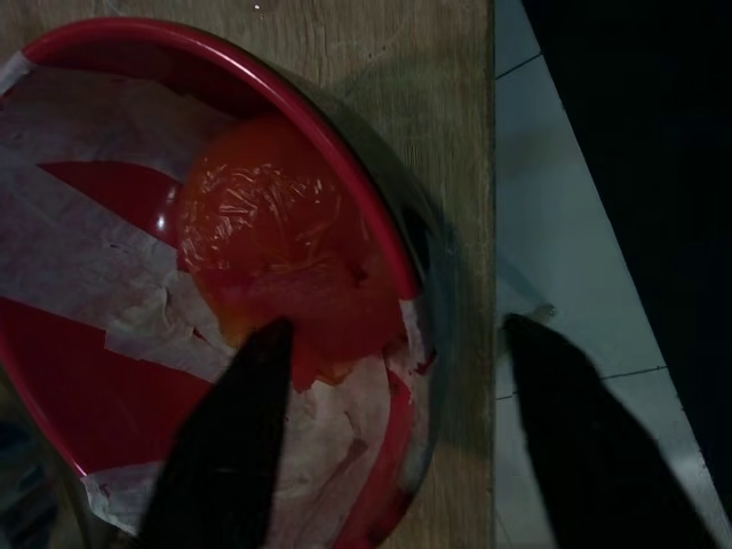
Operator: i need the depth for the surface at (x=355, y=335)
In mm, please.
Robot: 115
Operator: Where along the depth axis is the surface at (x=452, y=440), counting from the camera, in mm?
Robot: 159
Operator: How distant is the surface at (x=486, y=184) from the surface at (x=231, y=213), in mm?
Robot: 71
